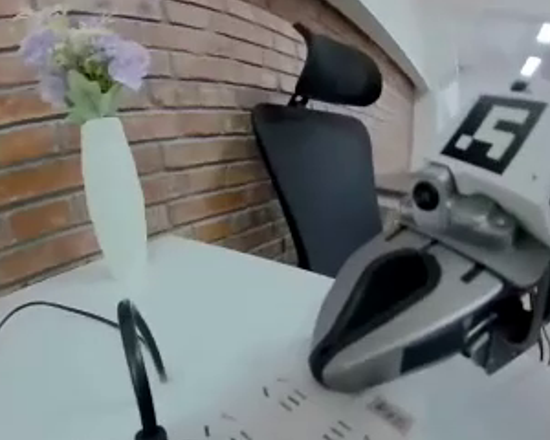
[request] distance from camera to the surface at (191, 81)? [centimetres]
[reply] 58 centimetres
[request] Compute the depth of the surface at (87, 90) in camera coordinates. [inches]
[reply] 11 inches
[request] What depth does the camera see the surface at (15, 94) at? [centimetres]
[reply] 29 centimetres
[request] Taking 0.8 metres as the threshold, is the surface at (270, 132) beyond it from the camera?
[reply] no
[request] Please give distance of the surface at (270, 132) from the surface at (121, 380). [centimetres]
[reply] 57 centimetres
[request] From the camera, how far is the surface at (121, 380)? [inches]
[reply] 6 inches
